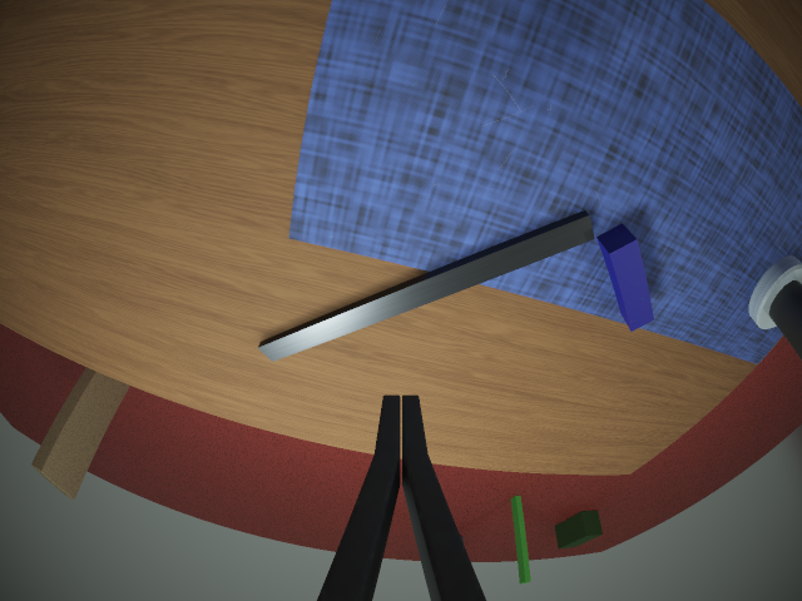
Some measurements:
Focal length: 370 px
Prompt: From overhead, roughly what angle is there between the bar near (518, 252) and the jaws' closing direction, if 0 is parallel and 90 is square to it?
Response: roughly 28 degrees

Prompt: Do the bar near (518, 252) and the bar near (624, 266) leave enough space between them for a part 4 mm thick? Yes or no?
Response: yes

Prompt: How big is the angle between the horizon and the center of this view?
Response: roughly 51 degrees

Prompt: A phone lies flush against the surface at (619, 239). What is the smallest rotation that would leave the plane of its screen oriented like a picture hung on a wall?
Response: roughly 1 degree

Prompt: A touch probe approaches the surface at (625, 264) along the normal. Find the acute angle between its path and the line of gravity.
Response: roughly 0 degrees

